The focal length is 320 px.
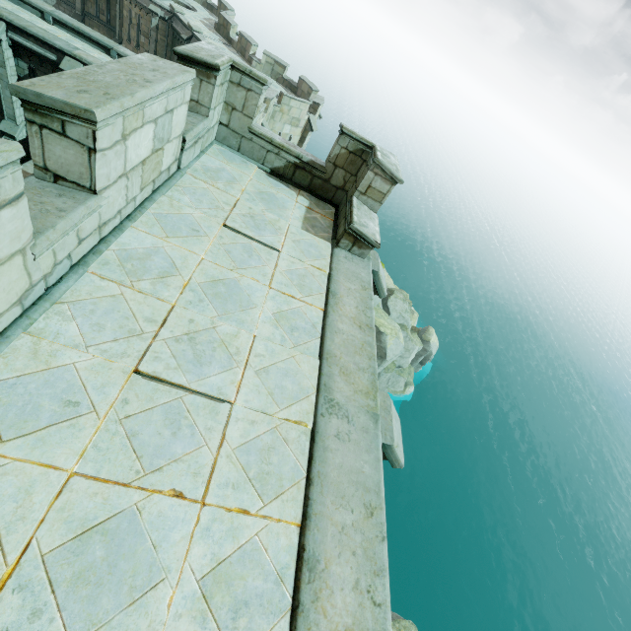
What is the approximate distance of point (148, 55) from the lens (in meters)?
3.90

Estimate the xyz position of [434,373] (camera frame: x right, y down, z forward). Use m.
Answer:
(17.49, 8.49, 46.44)

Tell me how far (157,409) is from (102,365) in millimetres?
598

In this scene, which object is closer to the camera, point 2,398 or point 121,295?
point 2,398

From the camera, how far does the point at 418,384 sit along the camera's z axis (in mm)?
43375

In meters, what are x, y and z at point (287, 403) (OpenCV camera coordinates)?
(-0.29, 0.91, 3.25)

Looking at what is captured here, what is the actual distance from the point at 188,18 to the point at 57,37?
18.9 metres

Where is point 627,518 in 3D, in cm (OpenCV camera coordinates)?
(5016, 3257, 5072)

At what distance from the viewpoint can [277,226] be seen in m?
5.21

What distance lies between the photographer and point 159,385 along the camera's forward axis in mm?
2820

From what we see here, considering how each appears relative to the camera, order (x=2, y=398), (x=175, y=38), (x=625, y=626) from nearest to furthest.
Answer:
1. (x=2, y=398)
2. (x=175, y=38)
3. (x=625, y=626)

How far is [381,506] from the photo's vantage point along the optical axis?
2977 millimetres

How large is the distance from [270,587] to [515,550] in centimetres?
5561

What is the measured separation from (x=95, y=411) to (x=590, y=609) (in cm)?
6237

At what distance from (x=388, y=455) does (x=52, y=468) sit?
313 cm

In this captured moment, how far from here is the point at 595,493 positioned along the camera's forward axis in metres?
53.5

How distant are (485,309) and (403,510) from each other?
5262cm

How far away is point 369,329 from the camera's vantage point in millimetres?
4551

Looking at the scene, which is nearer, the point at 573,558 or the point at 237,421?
the point at 237,421

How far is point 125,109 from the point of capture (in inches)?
114

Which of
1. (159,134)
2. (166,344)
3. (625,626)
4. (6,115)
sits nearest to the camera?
(166,344)

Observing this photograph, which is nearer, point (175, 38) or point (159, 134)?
point (159, 134)

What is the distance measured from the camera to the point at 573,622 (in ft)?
126
